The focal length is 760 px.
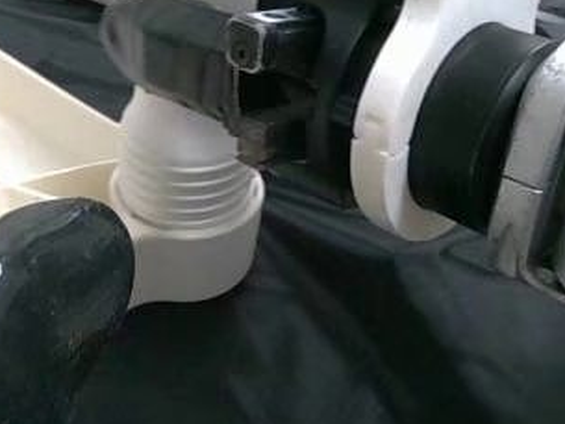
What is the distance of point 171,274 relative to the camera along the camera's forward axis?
0.240m

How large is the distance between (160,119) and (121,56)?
21 mm

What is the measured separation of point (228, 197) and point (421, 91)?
0.276ft

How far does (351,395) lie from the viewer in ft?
0.726

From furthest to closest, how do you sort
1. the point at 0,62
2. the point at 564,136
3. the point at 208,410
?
the point at 0,62 > the point at 208,410 > the point at 564,136

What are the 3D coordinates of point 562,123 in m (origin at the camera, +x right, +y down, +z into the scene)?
(0.056, -0.018, 0.150)

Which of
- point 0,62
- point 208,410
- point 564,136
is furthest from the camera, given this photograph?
point 0,62

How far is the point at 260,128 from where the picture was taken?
18.6cm

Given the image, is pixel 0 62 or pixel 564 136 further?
pixel 0 62

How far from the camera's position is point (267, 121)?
18.6 centimetres

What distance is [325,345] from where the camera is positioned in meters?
0.234

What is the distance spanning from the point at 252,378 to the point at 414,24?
113 millimetres

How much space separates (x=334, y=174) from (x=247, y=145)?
2.4cm

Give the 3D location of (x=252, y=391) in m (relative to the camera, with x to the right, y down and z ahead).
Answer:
(-0.008, 0.051, 0.220)

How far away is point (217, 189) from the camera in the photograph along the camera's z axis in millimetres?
229

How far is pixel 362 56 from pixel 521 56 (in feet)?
0.121

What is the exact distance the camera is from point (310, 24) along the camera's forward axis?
0.589 feet

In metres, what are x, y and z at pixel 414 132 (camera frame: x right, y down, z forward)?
(0.030, -0.018, 0.171)

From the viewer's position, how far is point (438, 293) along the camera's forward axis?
0.842 ft

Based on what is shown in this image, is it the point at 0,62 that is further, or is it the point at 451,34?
the point at 0,62

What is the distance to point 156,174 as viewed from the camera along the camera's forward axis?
22.4 cm

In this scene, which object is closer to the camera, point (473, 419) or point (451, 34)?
point (451, 34)

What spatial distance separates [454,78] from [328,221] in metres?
0.123
